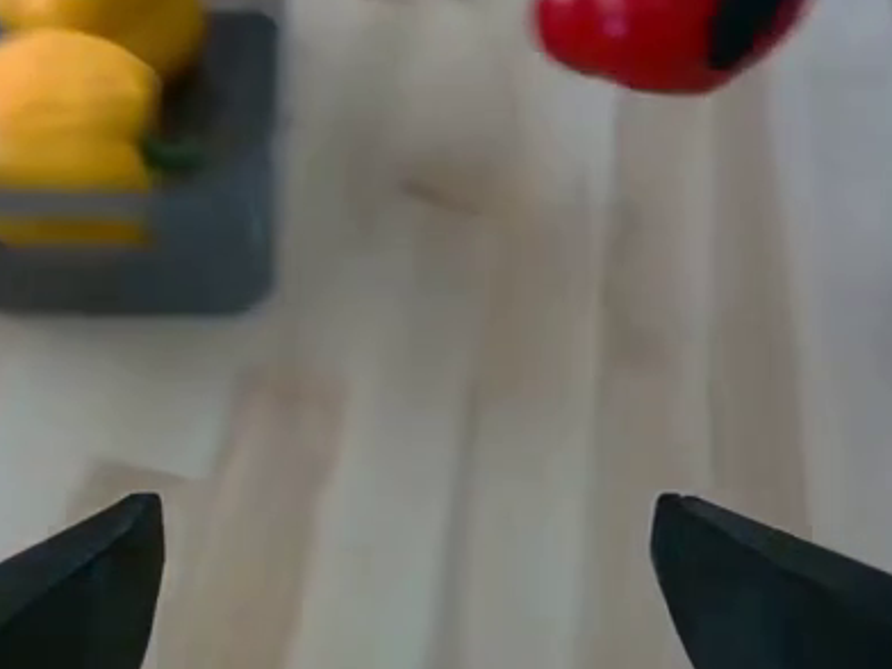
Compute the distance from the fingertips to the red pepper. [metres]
0.198 m

